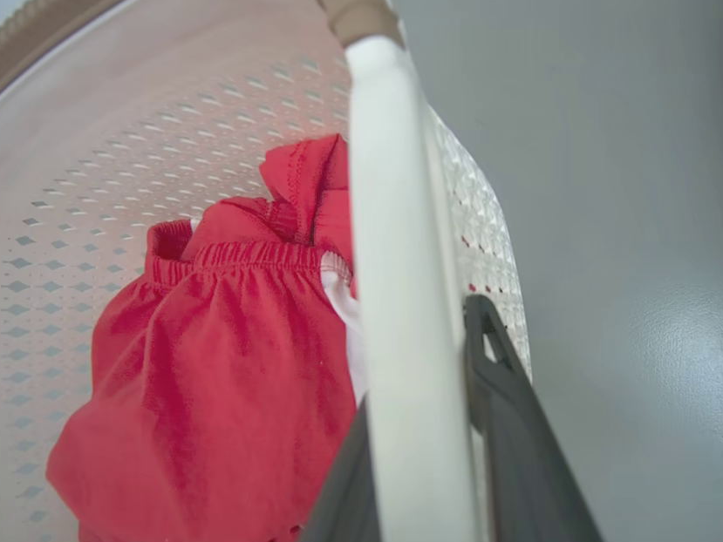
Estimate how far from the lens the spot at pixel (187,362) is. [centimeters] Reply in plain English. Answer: From the lens, the spot at pixel (187,362) is about 19.4 centimeters away.
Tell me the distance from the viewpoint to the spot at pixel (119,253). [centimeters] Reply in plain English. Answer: The spot at pixel (119,253) is at a depth of 25.1 centimeters.
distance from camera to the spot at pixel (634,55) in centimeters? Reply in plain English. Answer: The spot at pixel (634,55) lies at roughly 19.8 centimeters from the camera.
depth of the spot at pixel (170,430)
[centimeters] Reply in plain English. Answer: The spot at pixel (170,430) appears at a camera distance of 18.5 centimeters.
